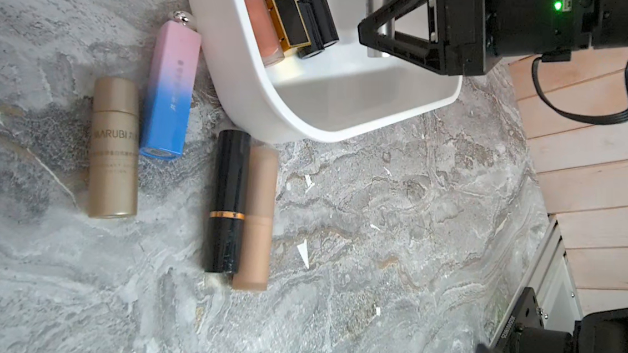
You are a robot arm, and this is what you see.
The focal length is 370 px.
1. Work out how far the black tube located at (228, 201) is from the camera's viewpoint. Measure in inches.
8.4 inches
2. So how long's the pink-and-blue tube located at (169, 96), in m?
0.080 meters
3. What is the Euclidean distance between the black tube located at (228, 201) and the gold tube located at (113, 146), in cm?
6.4 centimeters
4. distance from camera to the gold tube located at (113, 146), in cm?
17.4 centimeters
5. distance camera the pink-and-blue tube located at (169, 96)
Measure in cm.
19.6 centimeters
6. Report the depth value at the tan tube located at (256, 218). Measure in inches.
8.8 inches
